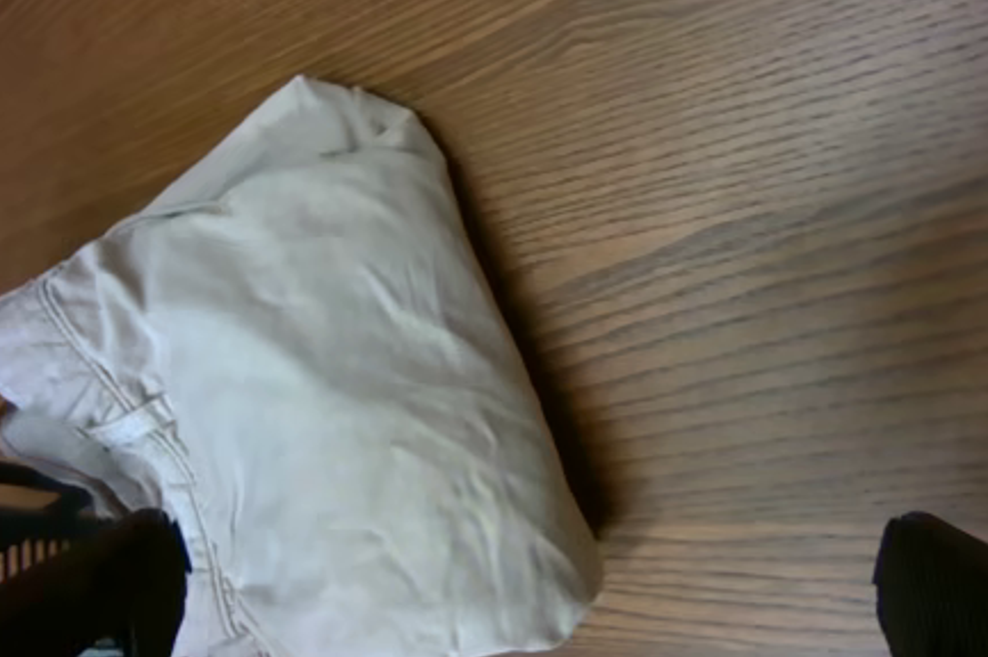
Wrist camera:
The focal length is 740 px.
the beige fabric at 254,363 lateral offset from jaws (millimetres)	121 to the left
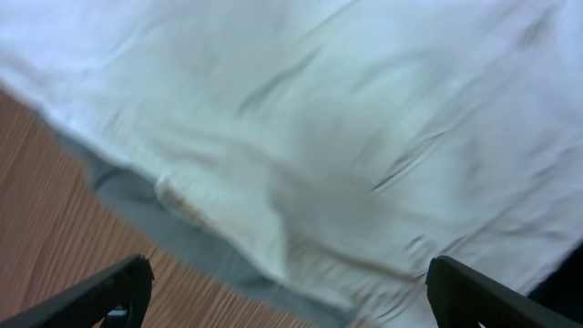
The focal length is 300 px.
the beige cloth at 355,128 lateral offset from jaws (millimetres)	37 to the right
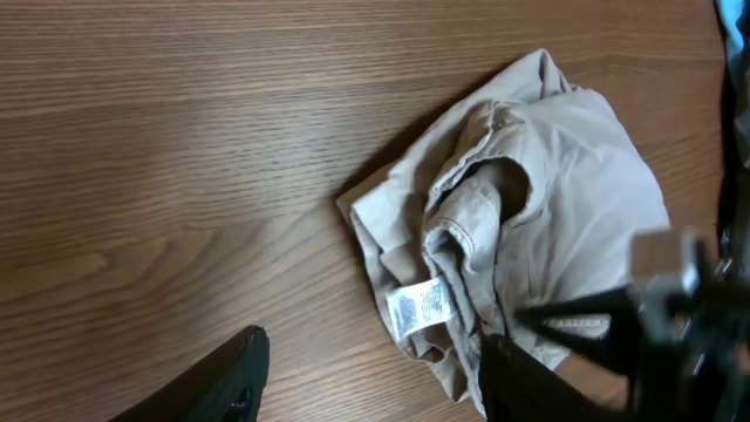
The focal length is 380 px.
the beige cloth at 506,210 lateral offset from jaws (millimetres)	99 to the right
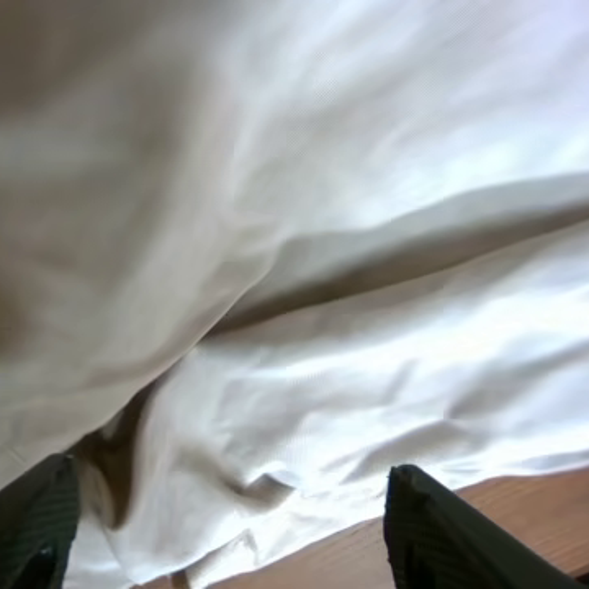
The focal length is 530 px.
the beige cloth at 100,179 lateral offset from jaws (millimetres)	35 to the left
